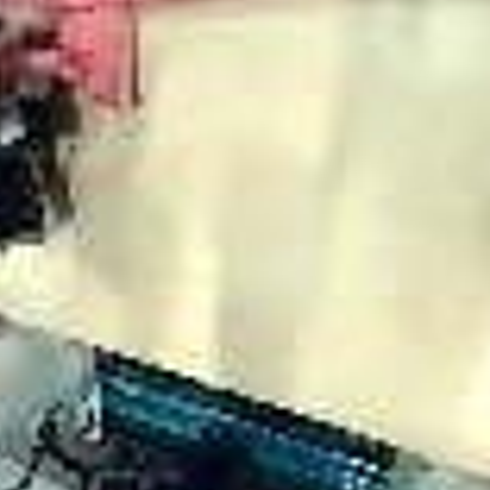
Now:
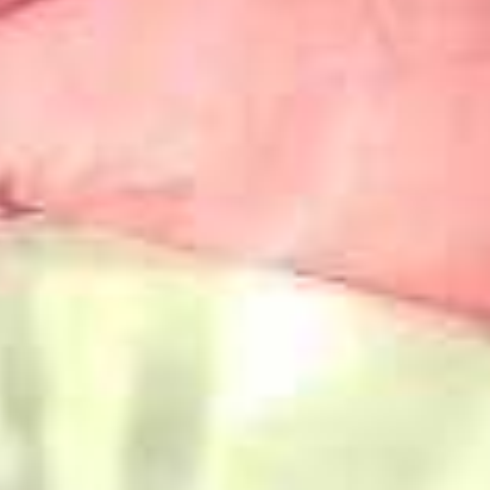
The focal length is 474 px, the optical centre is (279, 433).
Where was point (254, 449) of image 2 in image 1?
[432, 139]
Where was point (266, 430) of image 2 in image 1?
[447, 116]
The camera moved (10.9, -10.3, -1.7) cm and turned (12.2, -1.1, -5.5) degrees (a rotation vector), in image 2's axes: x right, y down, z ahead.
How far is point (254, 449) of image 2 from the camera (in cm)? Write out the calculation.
In image 1: (432, 139)
Lens distortion: too large to triangulate
Depth by eye ≈ 25.6 cm
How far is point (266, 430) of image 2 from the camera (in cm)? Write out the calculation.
In image 1: (447, 116)
Lens distortion: too large to triangulate
Depth by eye ≈ 24.9 cm
